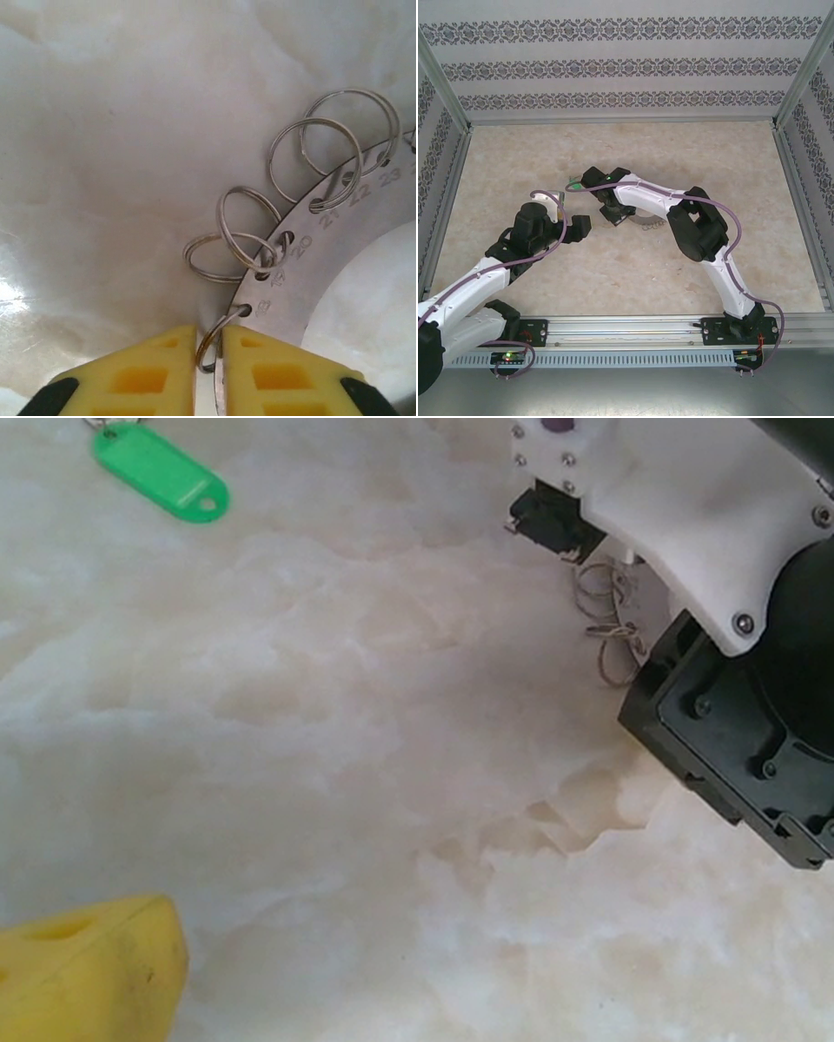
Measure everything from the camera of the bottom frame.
**Question:** Quick one: is the bright green tag seen at (161, 472) leftward of the tool tip?
**Answer:** yes

**Question:** Given the gripper's current pointing direction, how far ahead of the fingertips is the bright green tag seen at (161, 472)? Tell me briefly.
**Answer:** The bright green tag seen at (161, 472): 181mm.

**Question:** How far above or below the gripper's pointing line does the bright green tag seen at (161, 472) sit in the in-hand camera? Answer in a sentence.
**Answer:** Nudge it 27mm up.

